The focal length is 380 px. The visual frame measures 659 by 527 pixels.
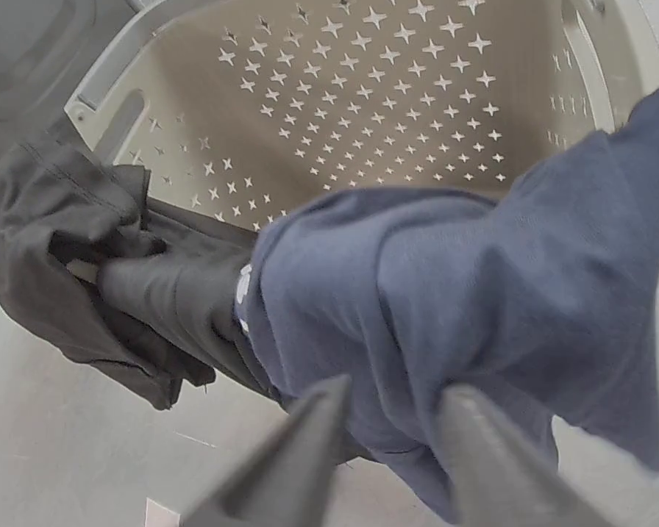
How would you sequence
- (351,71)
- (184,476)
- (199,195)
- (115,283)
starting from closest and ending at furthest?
(115,283) < (351,71) < (199,195) < (184,476)

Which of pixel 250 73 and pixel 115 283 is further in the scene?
pixel 250 73

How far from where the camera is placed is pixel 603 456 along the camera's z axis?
1.000 feet

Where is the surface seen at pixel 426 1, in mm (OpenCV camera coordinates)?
(70, -196, 236)

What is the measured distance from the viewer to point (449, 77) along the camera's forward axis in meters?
0.302

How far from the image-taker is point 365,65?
316 millimetres

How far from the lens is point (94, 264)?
202 millimetres

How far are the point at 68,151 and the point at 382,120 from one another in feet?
0.968

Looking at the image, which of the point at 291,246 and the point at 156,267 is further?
the point at 156,267

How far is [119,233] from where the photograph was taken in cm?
20.9

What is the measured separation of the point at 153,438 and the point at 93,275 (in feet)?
1.495

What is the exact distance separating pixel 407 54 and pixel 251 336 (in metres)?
0.271

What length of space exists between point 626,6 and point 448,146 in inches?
12.38

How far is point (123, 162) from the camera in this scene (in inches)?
12.64

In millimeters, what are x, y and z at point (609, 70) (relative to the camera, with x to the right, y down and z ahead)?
(109, -72, 112)

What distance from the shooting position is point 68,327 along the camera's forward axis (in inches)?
7.97

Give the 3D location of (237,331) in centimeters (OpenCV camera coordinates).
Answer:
(-3.8, 2.8, 16.0)

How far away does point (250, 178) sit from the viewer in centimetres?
45.8

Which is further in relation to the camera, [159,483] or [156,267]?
[159,483]

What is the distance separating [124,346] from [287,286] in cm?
17.3

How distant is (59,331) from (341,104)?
0.315 metres

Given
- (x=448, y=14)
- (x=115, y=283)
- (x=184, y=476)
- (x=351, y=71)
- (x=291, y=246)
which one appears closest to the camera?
(x=291, y=246)

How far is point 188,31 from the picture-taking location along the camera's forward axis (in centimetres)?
31.0
